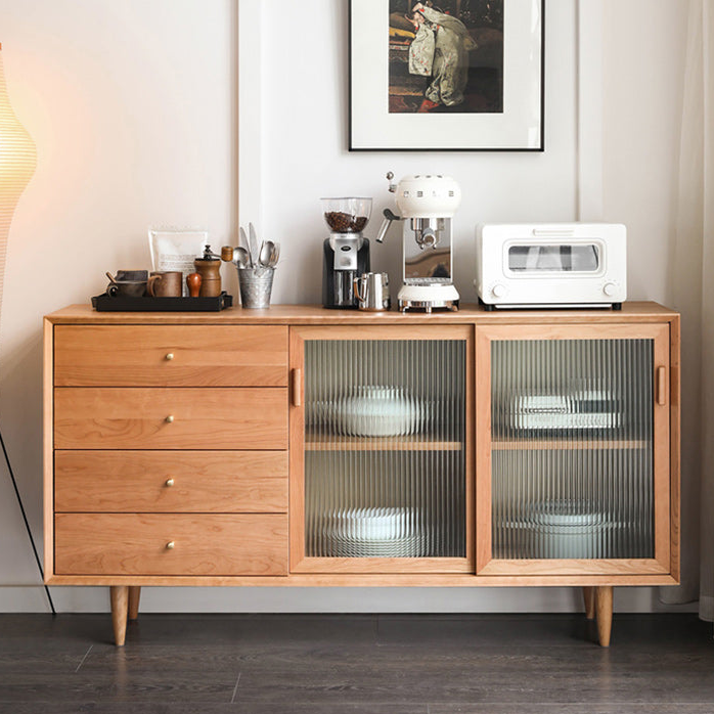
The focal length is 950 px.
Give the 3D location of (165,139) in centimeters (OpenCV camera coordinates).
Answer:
(-58, -66, 288)

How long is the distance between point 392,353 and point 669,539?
35.2 inches

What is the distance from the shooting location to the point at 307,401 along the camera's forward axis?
2569 mm

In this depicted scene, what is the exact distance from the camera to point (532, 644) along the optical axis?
106 inches

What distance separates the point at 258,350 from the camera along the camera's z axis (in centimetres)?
253

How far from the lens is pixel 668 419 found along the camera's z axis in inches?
100

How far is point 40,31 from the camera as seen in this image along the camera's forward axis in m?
2.85

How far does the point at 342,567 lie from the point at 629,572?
2.54ft

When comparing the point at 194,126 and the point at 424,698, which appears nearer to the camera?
the point at 424,698

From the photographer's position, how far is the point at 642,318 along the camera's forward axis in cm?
251

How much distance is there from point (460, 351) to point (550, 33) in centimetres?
105

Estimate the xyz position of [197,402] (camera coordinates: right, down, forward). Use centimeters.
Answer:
(-42, 12, 253)

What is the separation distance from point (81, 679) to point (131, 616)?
0.42 metres

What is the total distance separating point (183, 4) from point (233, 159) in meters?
0.48

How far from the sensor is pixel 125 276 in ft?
8.72

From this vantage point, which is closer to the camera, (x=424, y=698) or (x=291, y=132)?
(x=424, y=698)

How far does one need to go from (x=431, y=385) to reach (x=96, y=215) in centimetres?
117

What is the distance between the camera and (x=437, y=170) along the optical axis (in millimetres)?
2891

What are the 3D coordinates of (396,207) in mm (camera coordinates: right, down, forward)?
(119, -454, 2886)

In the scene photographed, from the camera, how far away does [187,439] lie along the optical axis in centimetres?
254
